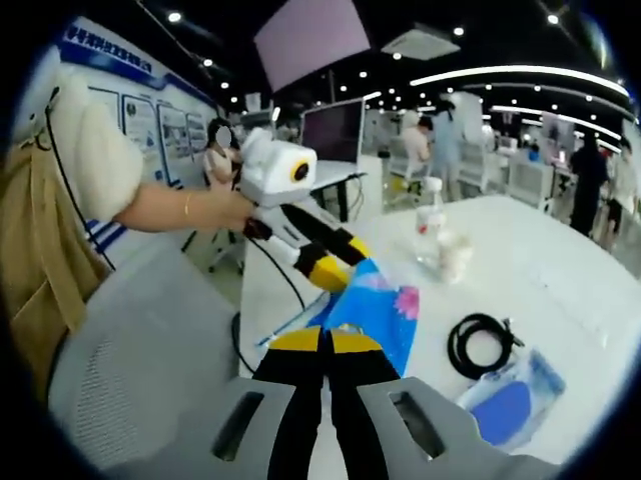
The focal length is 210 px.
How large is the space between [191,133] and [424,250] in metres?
3.37

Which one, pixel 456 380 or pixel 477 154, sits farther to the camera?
pixel 477 154

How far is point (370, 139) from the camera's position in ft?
15.45

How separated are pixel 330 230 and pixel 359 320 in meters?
0.12

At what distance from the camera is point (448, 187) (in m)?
2.37

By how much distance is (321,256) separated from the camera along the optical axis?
0.20 metres

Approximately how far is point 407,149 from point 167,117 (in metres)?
2.97

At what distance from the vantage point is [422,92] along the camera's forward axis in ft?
12.63

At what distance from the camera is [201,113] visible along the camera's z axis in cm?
271.8

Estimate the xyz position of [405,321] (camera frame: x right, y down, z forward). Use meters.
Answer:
(0.064, 0.069, 0.151)

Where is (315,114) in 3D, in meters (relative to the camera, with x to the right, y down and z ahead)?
(-0.034, -0.474, 0.733)

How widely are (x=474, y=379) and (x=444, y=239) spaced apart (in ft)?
0.81

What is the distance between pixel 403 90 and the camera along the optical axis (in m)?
4.01

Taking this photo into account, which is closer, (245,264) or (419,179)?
(245,264)

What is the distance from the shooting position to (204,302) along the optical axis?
0.30 m

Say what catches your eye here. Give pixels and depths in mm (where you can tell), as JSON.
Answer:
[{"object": "coiled black cable", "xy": [482, 343]}, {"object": "pale cup", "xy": [455, 256], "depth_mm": 317}, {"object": "plastic bottle", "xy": [430, 228], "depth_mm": 377}, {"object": "blue floral packet", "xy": [373, 311], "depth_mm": 148}]

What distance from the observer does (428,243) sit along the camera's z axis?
1.293 ft

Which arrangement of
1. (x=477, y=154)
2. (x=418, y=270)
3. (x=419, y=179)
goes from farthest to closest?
(x=419, y=179) > (x=477, y=154) > (x=418, y=270)
